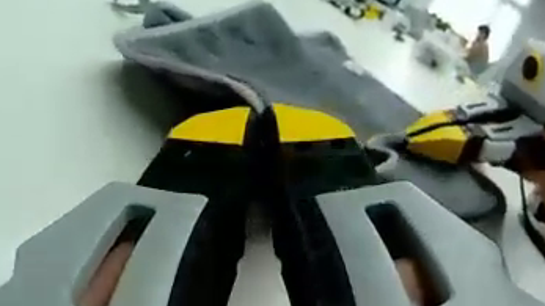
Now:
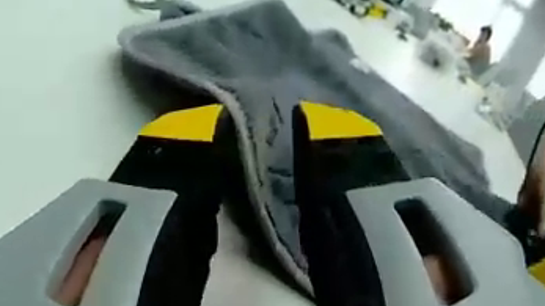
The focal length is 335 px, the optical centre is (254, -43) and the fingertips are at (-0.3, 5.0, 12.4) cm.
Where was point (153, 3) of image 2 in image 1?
[137, 6]
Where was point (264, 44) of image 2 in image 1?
[256, 49]
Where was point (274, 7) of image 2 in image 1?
[263, 11]
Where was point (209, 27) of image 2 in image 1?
[199, 35]
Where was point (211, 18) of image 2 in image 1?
[201, 25]
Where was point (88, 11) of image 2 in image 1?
[77, 18]
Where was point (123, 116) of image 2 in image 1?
[115, 126]
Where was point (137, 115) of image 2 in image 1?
[131, 125]
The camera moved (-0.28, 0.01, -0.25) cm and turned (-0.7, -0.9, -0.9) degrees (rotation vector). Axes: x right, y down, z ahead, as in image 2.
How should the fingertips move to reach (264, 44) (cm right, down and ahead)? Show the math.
In image 1: (256, 49)
Lens distortion: small
With the camera's turn undone = (256, 49) rotated by (0.7, 0.9, 0.9) degrees = (260, 45)
Shift in x = 260 − 264 = -4 px, too small to triangulate
Estimated depth ≈ 27.6 cm
Right of the camera ≈ 0.9 cm
Down from the camera ≈ 7.4 cm
Offset = (right, down, depth) − fingertips = (0.9, 7.4, 27.6) − (-0.3, 5.0, 12.4) = (1.2, 2.4, 15.2) cm
Is that point where the fingertips would close? no
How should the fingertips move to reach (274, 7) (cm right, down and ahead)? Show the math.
In image 1: (263, 11)
Lens distortion: small
With the camera's turn undone = (263, 11) rotated by (0.7, 0.9, 0.9) degrees = (267, 7)
Shift in x = 267 − 274 = -7 px, too small to triangulate
Estimated depth ≈ 30.2 cm
Right of the camera = (x − centre x) × depth ÷ focal length = (274 − 254) × 30.2 ÷ 335 = 1.8 cm
Down from the camera = (y − centre y) × depth ÷ focal length = (7 − (-43)) × 30.2 ÷ 335 = 4.5 cm
Offset = (right, down, depth) − fingertips = (1.8, 4.5, 30.2) − (-0.3, 5.0, 12.4) = (2.1, -0.5, 17.8) cm
Is that point where the fingertips would close? no
